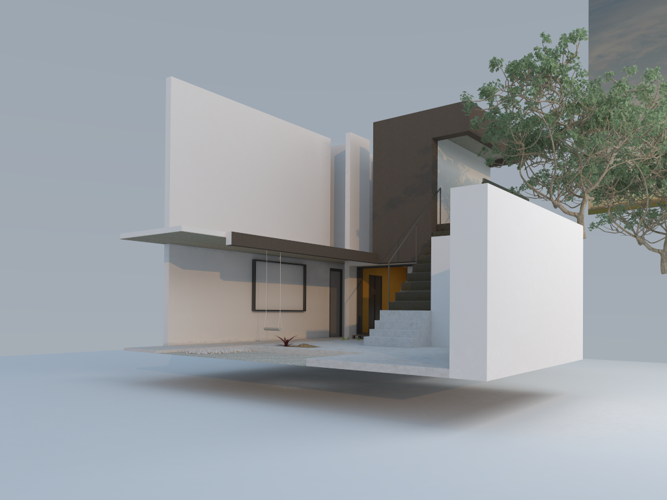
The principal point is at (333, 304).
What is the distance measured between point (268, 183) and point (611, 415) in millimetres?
9805

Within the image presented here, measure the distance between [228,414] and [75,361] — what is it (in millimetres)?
9788

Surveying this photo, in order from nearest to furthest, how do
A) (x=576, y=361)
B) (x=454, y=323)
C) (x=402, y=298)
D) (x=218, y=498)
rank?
(x=218, y=498), (x=454, y=323), (x=402, y=298), (x=576, y=361)

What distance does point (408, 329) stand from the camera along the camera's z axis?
1169 cm

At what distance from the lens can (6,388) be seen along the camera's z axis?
10535 mm

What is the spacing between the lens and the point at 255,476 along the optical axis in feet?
16.6

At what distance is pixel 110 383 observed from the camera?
11393mm

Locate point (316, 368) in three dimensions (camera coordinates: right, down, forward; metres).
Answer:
(-0.44, 1.63, 14.52)

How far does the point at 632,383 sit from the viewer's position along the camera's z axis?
12030mm

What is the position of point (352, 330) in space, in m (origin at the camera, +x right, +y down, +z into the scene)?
(0.52, 0.74, 16.21)

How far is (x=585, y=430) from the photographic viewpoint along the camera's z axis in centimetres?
717

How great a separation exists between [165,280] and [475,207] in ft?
25.1

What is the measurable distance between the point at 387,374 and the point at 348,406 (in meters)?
4.61

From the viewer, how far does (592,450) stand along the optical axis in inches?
241

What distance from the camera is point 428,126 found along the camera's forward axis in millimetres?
14279

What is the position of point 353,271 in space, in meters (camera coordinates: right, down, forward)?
(0.56, -0.92, 16.26)

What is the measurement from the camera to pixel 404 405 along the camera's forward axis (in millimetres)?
8960

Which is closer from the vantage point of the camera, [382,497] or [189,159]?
[382,497]

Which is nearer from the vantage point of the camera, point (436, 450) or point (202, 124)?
point (436, 450)

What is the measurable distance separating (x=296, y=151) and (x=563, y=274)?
8705mm

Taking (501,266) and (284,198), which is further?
(284,198)

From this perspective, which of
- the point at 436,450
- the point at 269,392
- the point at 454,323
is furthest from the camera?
the point at 269,392

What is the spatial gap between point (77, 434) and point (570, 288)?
7.67 m
